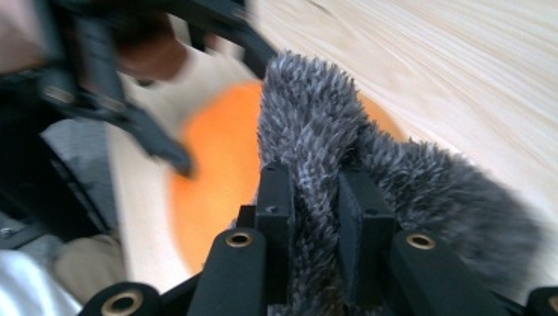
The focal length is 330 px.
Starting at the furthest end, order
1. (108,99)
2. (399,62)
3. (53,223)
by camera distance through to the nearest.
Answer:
(53,223), (399,62), (108,99)

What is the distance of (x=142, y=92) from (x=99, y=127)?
1.404m

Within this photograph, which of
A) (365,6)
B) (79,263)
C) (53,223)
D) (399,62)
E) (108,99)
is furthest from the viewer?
(53,223)

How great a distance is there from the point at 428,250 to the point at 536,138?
0.655 ft

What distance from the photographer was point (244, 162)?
12.3cm

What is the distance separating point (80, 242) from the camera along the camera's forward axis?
340mm

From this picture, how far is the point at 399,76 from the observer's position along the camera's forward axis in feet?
0.896

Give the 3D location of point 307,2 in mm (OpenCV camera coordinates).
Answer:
(34, -184, 390)

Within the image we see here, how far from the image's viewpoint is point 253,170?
0.120 metres

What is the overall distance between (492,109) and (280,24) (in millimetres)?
235

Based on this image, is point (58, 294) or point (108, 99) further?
point (58, 294)

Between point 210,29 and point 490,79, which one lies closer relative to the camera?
point 210,29

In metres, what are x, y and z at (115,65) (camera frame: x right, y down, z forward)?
(-0.077, -0.044, 0.155)

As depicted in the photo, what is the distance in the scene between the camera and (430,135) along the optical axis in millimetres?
229

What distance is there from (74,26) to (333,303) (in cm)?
17.3

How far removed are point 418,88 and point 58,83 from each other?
239 mm

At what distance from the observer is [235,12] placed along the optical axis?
0.551ft

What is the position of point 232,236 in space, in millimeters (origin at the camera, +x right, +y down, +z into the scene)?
(-9, 16, 66)

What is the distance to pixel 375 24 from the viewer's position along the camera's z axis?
327 millimetres

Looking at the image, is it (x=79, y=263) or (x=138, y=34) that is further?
(x=79, y=263)

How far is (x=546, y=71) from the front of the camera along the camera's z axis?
0.785ft

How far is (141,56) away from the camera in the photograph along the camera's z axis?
19.3cm

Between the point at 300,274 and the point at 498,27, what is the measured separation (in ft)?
1.000
